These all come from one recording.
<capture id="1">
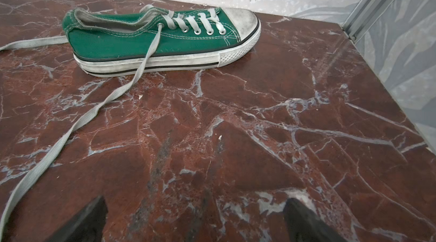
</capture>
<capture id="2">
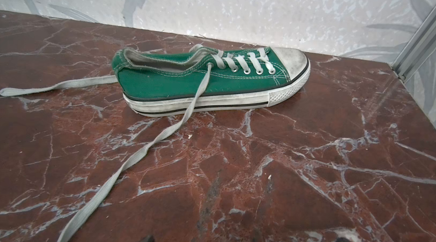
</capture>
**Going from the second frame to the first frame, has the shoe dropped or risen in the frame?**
risen

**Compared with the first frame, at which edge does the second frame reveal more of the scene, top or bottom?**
top

